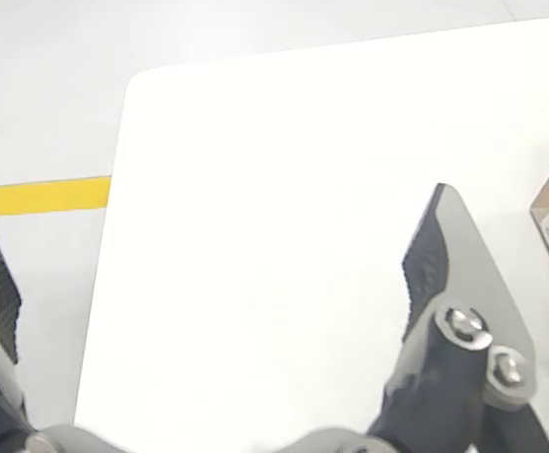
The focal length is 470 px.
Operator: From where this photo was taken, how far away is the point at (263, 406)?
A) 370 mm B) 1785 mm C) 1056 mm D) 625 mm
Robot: A
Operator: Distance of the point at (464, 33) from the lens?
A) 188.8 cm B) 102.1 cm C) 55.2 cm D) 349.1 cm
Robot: C
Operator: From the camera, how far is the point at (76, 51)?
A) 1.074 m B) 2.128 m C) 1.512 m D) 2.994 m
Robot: C
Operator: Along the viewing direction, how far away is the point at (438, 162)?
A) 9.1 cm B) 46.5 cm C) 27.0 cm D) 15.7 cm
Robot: B
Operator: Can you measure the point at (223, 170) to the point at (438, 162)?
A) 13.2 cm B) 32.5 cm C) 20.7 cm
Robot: C
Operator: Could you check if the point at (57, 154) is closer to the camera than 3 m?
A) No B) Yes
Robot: B
